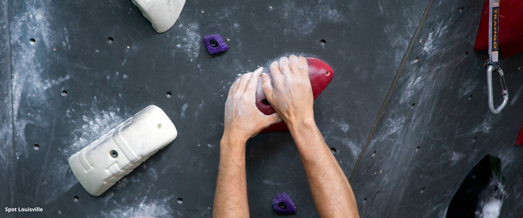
**Question:** Planning a pinch grasp: is the white climbing hold at (122, 149) narrower than the 140 millimetres finger gap?
**Answer:** Yes.

**Question:** Planning a pinch grasp: is the red volume hold at (316, 83) narrower than the 44 millimetres finger gap?
**Answer:** No.

**Question:** Could you estimate how far the white climbing hold at (122, 149) is from the camera? Answer in mm.
**Answer:** 909 millimetres.

**Question:** The silver carabiner at (490, 90), length end to end? Answer in mm.
**Answer:** 96 millimetres.

**Question:** What is the true length of the white climbing hold at (122, 149), not its size in pixels? Answer in mm.
**Answer:** 245 millimetres.

